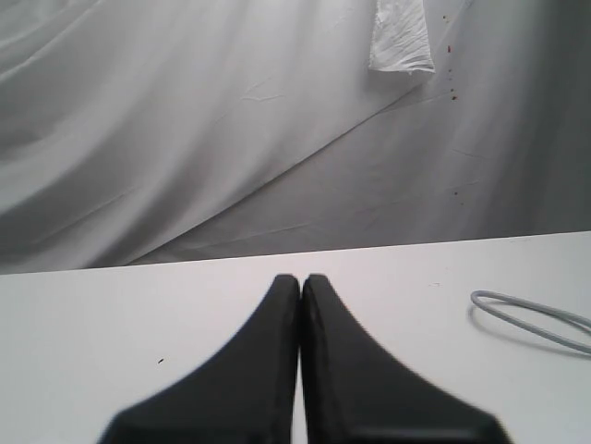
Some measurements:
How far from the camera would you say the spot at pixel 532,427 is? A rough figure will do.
Close to 352 mm.
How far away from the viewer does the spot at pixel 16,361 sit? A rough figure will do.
It's 588 mm away.
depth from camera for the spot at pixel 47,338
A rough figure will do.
It's roughly 632 mm from the lens.
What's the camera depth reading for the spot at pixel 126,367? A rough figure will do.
Somewhere near 530 mm.
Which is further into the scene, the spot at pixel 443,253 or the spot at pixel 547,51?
The spot at pixel 547,51, by depth.
